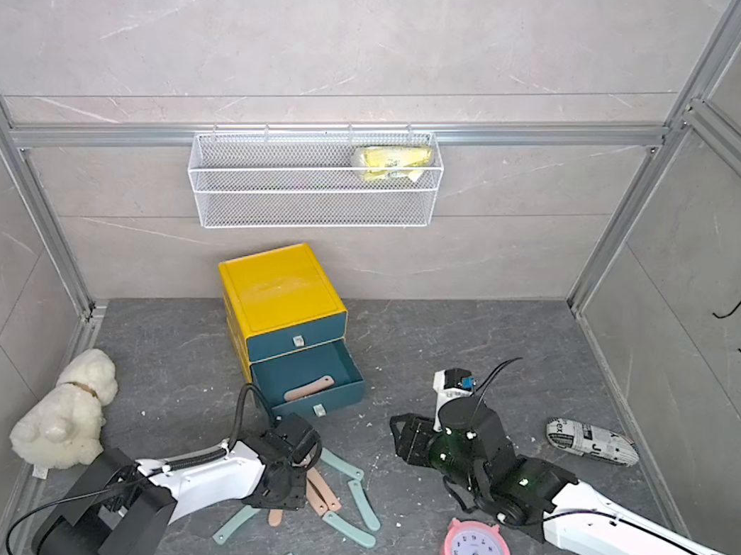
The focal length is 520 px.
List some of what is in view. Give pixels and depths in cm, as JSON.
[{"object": "white plush dog toy", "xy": [61, 430], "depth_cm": 86.9}]
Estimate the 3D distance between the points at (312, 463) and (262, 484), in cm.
13.8
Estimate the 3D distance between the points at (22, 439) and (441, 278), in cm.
92.9
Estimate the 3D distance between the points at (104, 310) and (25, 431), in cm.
41.9
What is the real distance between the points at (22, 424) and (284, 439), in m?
0.487
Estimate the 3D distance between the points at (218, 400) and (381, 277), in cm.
48.0
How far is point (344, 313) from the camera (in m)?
0.918
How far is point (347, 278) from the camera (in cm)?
123.4
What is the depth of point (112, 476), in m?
0.489
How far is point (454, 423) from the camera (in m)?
0.610
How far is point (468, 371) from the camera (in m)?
0.738
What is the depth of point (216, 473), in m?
0.576
